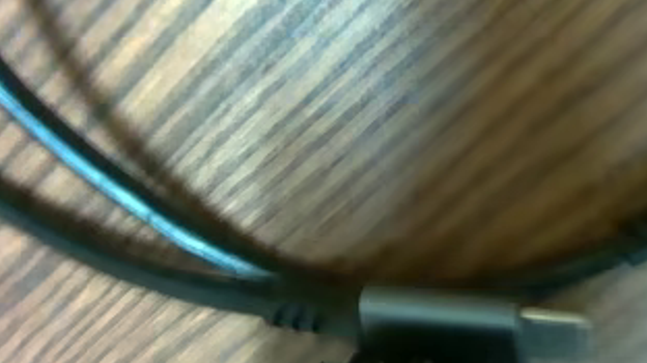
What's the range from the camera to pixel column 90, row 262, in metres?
About 0.115m from the camera.
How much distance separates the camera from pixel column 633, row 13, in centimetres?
Maybe 7.8cm.
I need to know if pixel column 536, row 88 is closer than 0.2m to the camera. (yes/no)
Yes
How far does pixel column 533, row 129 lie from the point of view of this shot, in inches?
Close to 3.4in.
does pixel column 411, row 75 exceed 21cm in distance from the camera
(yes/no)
No
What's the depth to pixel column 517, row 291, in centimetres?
Depth: 9.3cm.
